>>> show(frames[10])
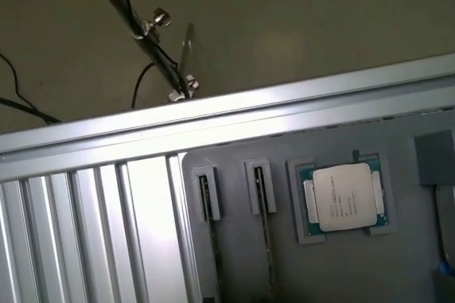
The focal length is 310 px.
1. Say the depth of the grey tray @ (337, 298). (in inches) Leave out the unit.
8.6
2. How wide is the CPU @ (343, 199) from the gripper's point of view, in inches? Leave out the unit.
2.0
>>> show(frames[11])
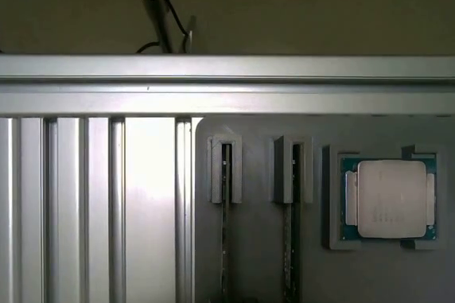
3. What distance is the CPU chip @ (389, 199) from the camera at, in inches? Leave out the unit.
6.6
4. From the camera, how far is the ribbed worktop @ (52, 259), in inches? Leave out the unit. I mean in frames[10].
9.8
